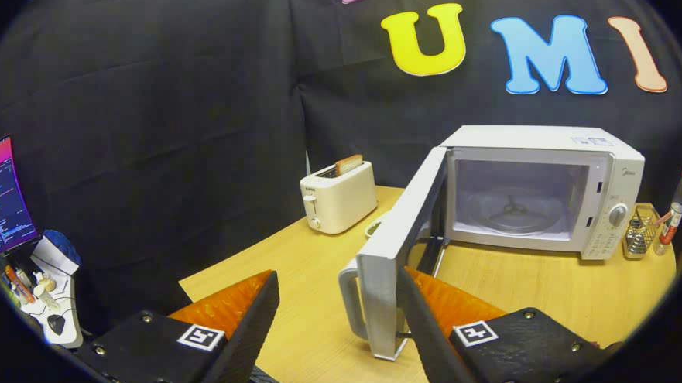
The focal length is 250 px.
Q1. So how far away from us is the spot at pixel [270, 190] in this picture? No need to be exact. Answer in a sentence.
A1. The depth of the spot at pixel [270, 190] is 97 centimetres.

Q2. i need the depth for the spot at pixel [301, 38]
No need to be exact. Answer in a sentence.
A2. The camera sees the spot at pixel [301, 38] at a depth of 92 centimetres.

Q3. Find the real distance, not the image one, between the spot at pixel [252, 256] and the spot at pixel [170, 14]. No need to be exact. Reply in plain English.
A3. Straight-line distance, the spot at pixel [252, 256] to the spot at pixel [170, 14]: 97 centimetres.

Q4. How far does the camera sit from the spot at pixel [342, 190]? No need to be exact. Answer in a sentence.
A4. The spot at pixel [342, 190] has a depth from the camera of 62 centimetres.

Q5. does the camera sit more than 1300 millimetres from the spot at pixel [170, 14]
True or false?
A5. false

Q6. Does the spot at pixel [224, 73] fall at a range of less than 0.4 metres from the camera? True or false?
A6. false

